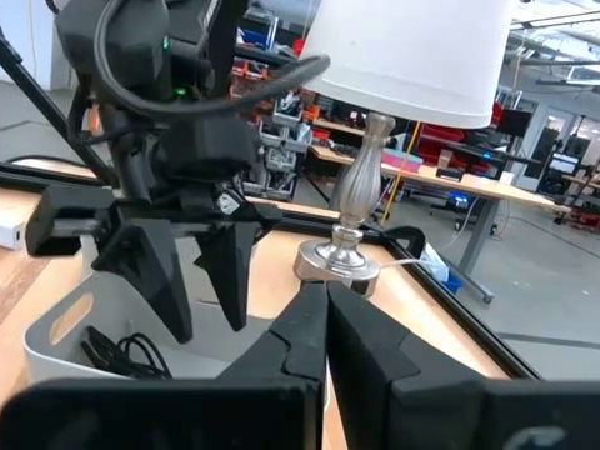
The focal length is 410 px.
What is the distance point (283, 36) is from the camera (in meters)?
3.578

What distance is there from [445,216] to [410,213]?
44.0 cm

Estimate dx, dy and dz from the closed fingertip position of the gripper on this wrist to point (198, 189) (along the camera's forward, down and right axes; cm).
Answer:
(15.4, -4.2, -7.3)

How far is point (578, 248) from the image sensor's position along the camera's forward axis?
4.914m

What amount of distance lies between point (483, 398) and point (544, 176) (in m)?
6.001

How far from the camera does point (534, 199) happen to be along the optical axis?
2799 mm

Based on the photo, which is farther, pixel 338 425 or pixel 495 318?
pixel 495 318

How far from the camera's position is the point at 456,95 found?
16.83 inches

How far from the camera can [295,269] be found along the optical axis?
0.590m

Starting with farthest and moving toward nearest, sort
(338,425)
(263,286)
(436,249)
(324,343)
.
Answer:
(436,249) → (263,286) → (338,425) → (324,343)

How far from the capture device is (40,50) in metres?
4.205

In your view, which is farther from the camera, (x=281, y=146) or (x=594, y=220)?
(x=594, y=220)

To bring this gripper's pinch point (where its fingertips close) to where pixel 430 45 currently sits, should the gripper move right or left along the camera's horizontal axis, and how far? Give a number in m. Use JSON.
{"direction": "right", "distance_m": 0.125}

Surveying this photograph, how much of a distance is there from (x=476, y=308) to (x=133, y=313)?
8.745 feet

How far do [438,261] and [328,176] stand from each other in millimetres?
1457

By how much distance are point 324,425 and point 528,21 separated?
5.742m

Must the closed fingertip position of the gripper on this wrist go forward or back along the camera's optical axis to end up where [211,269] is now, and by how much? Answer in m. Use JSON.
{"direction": "forward", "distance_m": 0.171}

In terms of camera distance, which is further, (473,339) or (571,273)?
(571,273)

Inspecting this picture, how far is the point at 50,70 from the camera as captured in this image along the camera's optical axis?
4305 mm

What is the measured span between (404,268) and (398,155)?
197.7 cm

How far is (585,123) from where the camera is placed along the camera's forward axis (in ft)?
16.376

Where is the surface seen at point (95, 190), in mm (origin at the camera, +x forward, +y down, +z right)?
(229, -20, -119)

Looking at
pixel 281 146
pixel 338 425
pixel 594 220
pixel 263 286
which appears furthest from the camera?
pixel 594 220

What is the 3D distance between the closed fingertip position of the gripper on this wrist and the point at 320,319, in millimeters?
30

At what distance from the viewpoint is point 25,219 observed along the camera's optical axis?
538 millimetres

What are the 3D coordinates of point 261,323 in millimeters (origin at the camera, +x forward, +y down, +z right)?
(365, 89, -35)

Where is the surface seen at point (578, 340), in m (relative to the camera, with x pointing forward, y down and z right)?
(2.575, 0.725, 1.739)
